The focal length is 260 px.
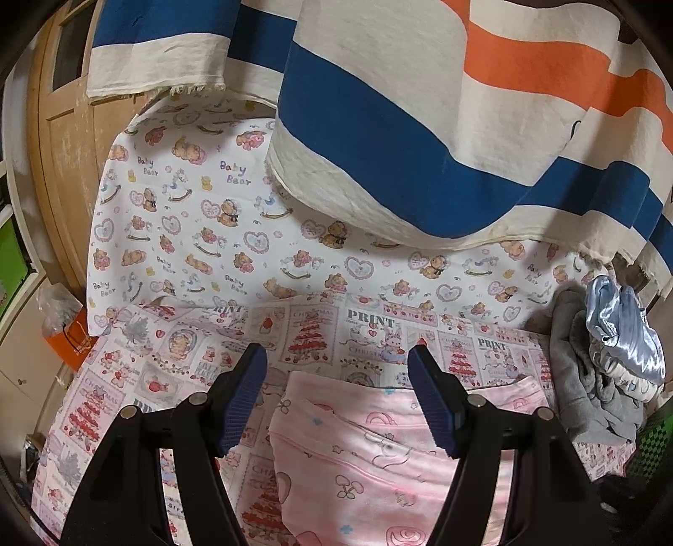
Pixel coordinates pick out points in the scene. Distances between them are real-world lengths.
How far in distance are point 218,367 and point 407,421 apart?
0.565 feet

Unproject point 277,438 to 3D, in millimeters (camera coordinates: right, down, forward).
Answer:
(-40, 112, 154)

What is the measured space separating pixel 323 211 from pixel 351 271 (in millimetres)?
122

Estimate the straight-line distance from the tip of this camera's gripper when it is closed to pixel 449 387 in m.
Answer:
0.07

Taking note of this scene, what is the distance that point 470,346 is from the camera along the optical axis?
27.8cm

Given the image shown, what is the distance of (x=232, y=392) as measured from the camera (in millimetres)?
79

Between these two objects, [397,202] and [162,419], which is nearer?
[162,419]

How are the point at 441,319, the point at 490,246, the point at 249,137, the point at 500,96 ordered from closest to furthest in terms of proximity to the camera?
the point at 500,96, the point at 249,137, the point at 490,246, the point at 441,319

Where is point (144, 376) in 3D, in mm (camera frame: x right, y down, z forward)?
(-165, 84, 168)

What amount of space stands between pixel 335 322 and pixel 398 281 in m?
0.10

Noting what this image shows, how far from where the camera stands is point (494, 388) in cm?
23.7

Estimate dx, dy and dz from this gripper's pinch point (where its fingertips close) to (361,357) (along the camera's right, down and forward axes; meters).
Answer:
(0.025, 0.038, 0.107)

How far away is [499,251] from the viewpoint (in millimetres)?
265

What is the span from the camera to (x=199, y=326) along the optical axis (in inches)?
9.39

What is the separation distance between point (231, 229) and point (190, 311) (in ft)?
0.36

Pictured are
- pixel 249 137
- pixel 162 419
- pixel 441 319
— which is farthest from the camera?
pixel 441 319

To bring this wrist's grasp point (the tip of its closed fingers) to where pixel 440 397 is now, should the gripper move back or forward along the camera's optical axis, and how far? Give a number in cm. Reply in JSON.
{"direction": "back", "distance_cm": 5.4}

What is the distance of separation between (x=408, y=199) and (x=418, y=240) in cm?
4.5

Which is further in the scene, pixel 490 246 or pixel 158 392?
pixel 490 246

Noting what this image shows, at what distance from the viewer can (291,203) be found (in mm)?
261

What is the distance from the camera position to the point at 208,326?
248mm

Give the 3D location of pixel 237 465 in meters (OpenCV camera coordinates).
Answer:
(-0.072, 0.135, 0.142)

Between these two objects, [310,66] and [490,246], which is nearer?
[310,66]

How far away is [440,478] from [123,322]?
1.090 feet

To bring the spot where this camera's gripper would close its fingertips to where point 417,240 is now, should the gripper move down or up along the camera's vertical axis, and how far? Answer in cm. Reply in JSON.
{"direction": "up", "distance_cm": 6.7}

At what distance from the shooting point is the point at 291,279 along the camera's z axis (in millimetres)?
327

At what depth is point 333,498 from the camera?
132mm
